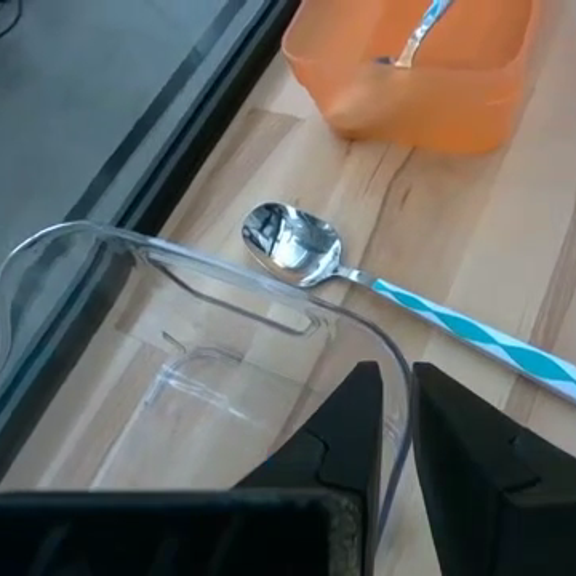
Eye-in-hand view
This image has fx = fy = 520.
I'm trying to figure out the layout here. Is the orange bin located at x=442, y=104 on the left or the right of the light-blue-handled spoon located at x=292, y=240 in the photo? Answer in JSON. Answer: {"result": "right"}
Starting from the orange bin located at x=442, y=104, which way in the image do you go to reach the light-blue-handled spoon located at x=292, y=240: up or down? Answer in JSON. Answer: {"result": "down"}
